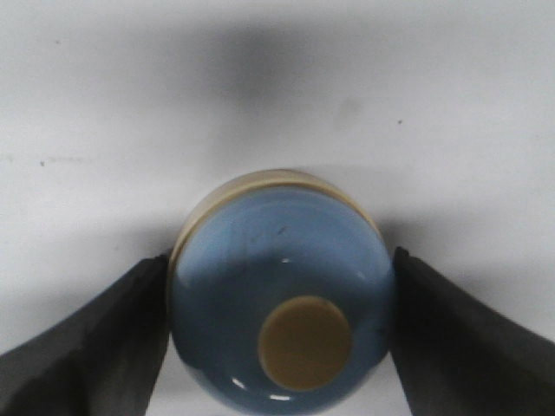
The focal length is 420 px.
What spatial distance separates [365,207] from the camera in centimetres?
13.5

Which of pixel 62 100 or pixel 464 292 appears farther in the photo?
pixel 62 100

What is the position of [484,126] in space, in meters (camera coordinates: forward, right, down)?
(0.135, 0.065, -0.020)

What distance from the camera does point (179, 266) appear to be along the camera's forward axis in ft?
0.324

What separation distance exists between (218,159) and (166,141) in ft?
0.051

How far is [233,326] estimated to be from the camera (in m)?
0.092

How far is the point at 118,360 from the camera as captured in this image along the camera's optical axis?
0.280 ft

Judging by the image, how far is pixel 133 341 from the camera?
0.092m

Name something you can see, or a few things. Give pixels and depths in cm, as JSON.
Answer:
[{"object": "bell", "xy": [277, 285], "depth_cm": 9.1}]

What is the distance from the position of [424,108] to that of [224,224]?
0.247 feet

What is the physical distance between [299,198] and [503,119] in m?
0.079

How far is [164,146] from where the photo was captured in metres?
0.125

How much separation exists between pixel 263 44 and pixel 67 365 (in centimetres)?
9.4

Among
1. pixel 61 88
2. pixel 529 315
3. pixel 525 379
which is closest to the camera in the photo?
pixel 525 379

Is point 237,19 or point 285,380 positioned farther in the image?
point 237,19

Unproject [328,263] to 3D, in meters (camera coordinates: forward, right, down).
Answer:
(0.095, 0.011, 0.017)

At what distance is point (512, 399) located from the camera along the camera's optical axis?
69 millimetres

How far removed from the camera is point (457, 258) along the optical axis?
0.141m
